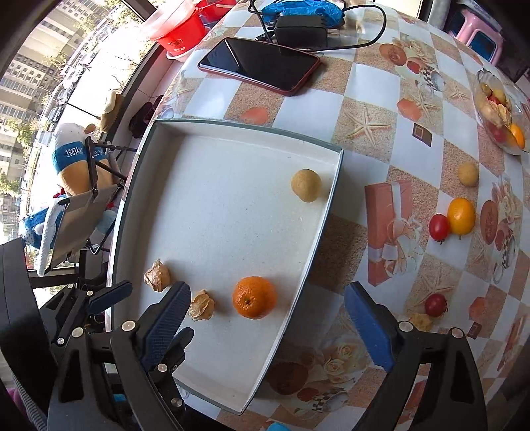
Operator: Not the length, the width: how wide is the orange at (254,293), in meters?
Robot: Edge to edge, the orange at (254,293) spans 0.035 m.
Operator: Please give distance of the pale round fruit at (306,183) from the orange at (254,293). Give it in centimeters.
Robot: As the crow flies, the pale round fruit at (306,183) to the orange at (254,293) is 9.5 cm.
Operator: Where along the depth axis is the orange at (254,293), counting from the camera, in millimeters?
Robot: The depth of the orange at (254,293) is 153 mm.
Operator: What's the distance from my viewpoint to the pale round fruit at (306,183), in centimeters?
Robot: The pale round fruit at (306,183) appears at a camera distance of 15.5 cm.
